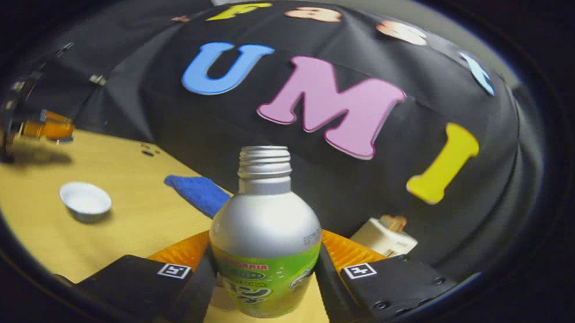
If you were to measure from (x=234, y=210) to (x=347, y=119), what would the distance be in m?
0.480

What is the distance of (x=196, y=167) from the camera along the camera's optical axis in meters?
0.629

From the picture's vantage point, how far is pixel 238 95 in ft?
1.786

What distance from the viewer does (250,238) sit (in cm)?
7.9

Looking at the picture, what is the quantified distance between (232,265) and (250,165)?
6.2 cm

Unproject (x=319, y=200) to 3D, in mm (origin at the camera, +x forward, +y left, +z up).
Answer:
(541, -99, -133)

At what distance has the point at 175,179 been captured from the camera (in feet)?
1.433

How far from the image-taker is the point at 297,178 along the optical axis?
0.547m

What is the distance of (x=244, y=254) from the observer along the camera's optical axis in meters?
0.077

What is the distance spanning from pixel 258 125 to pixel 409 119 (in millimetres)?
473

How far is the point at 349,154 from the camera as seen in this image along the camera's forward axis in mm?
500

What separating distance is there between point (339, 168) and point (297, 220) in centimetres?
44.6

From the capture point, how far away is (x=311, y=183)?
539 millimetres

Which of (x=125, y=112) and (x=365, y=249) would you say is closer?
(x=365, y=249)

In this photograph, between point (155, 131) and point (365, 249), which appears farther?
point (155, 131)

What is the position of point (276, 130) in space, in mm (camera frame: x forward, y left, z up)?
(542, 31, 105)

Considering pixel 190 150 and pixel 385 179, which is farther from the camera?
pixel 190 150
